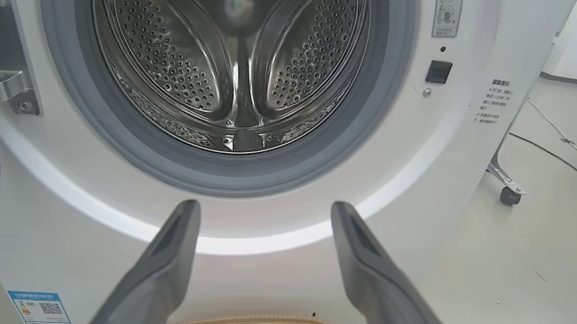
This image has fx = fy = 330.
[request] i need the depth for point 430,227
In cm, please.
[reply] 41.3 cm
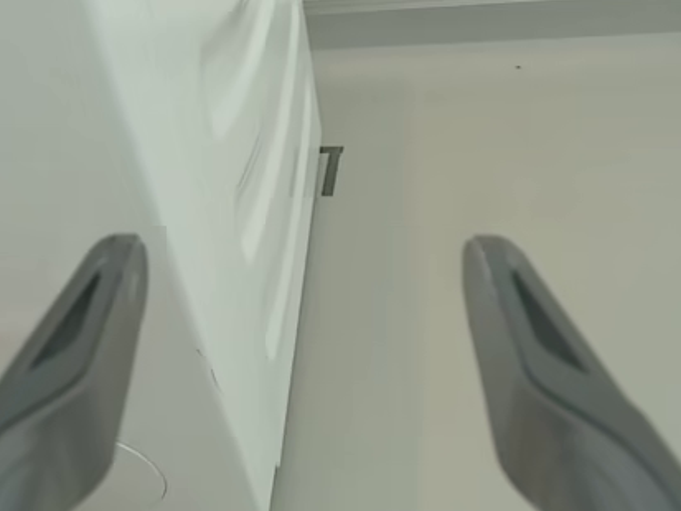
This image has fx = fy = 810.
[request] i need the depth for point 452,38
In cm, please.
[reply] 105.8 cm
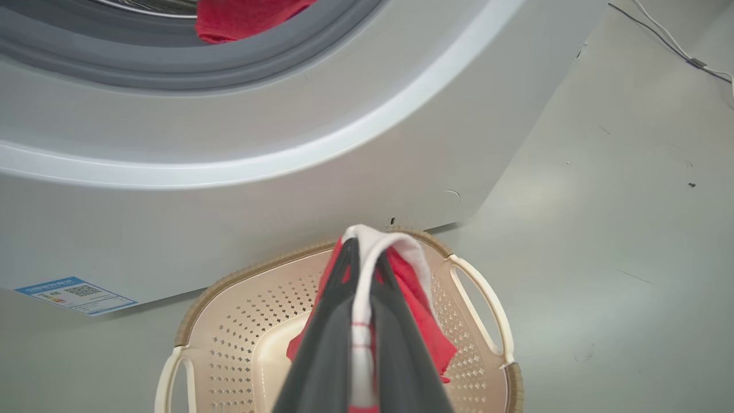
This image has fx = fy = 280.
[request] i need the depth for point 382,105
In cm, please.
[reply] 22.4 cm
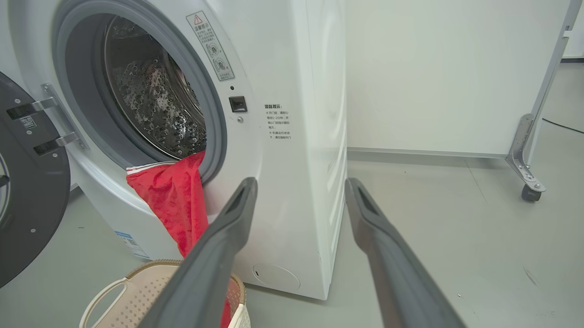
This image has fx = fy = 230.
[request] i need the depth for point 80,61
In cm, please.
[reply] 36.7 cm
